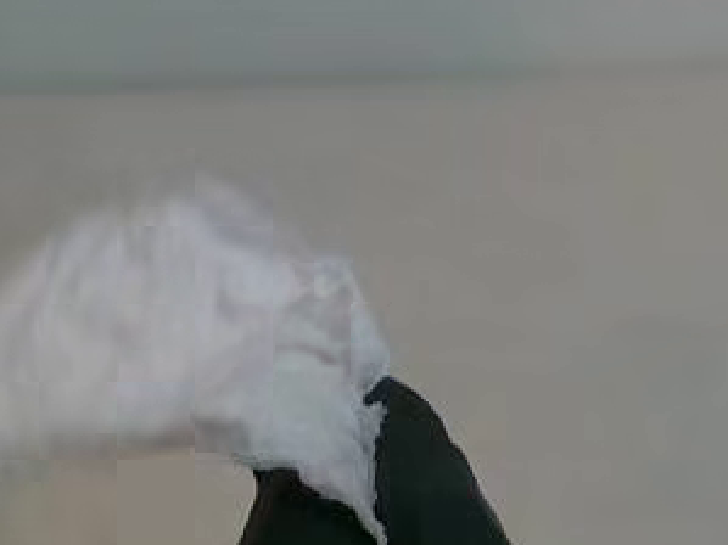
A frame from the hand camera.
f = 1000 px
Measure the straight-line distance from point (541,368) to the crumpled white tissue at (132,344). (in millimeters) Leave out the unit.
396

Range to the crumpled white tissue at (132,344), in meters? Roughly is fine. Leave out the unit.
0.11

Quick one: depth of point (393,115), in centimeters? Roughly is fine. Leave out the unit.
78

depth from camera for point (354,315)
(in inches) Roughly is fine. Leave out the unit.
4

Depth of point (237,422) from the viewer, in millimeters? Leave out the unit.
88

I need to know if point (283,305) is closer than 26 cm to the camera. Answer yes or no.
yes

